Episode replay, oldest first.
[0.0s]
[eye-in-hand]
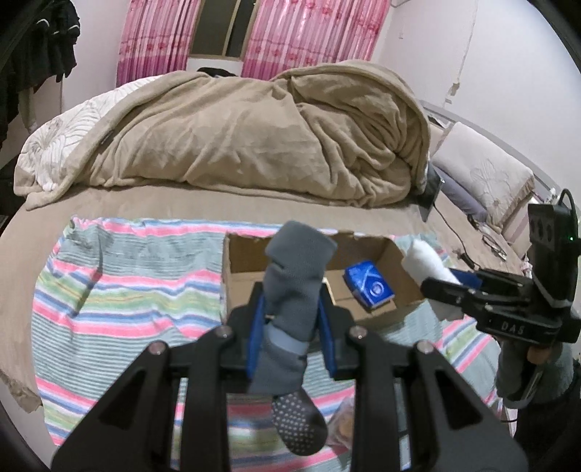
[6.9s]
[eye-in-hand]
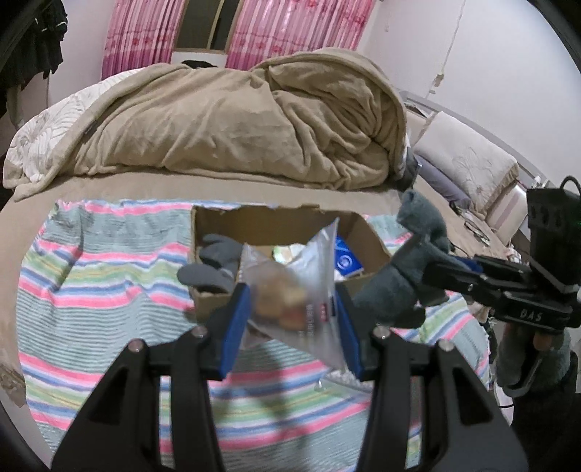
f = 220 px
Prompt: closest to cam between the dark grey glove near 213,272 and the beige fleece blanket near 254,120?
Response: the dark grey glove

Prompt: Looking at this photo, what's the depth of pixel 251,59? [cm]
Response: 204.2 cm

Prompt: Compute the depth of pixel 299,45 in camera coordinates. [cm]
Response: 201.3 cm

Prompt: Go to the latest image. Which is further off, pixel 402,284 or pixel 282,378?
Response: pixel 282,378

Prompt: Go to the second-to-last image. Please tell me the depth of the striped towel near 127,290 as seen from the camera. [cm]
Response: 22.2 cm

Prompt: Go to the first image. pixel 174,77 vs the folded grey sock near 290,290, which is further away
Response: pixel 174,77

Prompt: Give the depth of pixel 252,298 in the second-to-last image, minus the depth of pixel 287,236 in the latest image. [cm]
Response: -23.1 cm

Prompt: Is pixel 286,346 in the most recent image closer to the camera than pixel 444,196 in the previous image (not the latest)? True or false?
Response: true

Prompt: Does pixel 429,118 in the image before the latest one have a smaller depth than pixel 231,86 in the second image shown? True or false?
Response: false

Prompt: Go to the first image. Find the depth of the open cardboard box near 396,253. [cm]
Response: 32.3 cm

